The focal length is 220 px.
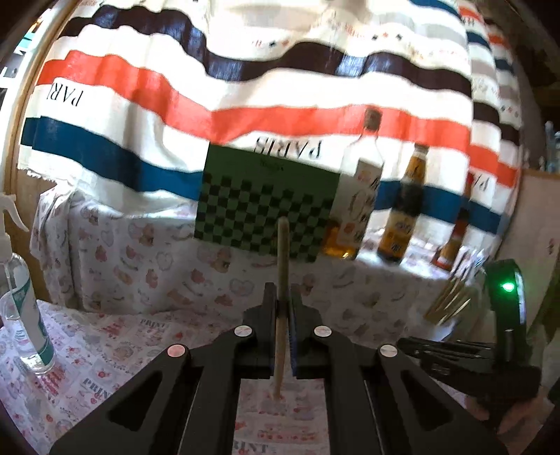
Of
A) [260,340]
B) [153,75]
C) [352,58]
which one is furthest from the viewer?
[352,58]

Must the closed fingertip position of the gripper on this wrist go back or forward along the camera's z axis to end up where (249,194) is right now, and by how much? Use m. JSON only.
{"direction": "forward", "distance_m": 0.134}

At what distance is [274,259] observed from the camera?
31.2cm

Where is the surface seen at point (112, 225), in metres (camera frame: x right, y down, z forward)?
(-0.282, -0.014, 0.286)

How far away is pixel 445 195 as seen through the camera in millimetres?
309

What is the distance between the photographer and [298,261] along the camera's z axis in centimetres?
31.4

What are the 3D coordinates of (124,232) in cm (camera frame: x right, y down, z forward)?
(-25.6, -0.2, 29.1)

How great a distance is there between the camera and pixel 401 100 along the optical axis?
29.5cm

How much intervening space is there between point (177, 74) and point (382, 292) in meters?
0.514

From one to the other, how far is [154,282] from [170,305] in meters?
0.048

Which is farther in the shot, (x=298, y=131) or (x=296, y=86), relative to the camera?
(x=298, y=131)

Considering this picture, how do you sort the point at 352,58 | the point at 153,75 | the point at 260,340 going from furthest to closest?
the point at 352,58 > the point at 153,75 > the point at 260,340

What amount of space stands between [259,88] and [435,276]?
19.17 inches

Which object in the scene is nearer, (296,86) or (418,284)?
(296,86)

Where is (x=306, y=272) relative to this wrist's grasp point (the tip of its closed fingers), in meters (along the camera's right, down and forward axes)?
(0.043, 0.023, 0.189)

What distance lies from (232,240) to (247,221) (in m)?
0.035

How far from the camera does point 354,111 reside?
31.6 centimetres

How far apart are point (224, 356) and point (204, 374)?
0.035ft

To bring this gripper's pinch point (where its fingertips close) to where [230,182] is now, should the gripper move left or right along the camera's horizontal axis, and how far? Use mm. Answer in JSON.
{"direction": "left", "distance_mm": 60}

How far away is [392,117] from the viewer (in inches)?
12.15

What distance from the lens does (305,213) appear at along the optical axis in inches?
10.84

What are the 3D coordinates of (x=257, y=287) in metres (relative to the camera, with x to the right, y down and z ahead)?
(-0.033, 0.081, 0.318)

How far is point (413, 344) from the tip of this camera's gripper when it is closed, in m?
0.177

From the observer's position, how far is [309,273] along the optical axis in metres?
0.321

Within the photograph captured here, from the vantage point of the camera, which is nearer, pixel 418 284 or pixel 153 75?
pixel 153 75

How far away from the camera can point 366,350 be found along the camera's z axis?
2.81 inches

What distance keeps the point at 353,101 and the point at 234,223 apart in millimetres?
295
